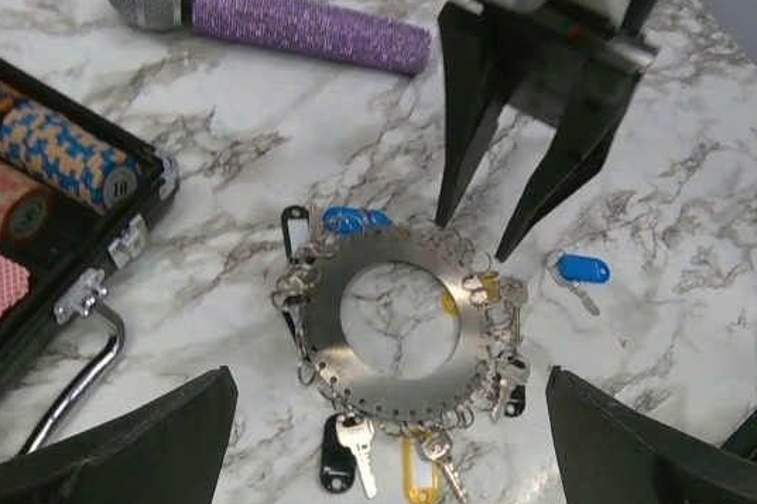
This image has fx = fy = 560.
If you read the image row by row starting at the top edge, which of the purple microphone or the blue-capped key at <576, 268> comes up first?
the purple microphone
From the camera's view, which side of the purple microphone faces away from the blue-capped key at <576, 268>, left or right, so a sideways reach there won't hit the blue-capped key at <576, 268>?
left
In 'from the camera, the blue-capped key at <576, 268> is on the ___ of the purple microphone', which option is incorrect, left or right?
left
